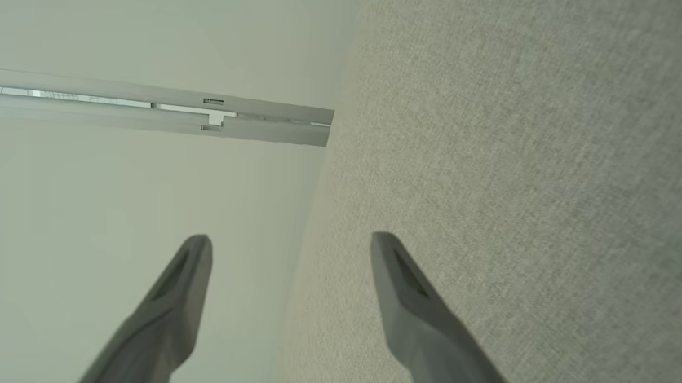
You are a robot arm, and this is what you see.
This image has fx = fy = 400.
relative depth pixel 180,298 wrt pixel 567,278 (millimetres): -67
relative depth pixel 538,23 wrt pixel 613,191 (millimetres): 33
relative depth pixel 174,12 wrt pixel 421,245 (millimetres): 328
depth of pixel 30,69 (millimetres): 528
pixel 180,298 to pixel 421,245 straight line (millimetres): 163
